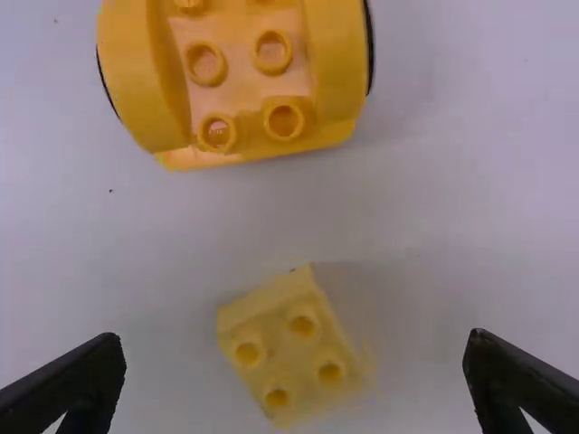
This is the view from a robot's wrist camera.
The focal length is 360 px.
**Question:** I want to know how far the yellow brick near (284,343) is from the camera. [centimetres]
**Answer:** 10.0 centimetres

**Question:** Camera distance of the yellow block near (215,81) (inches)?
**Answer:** 3.2 inches

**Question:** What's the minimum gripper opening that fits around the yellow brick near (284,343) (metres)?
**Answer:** 0.031 metres

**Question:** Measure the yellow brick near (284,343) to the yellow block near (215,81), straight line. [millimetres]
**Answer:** 71 millimetres

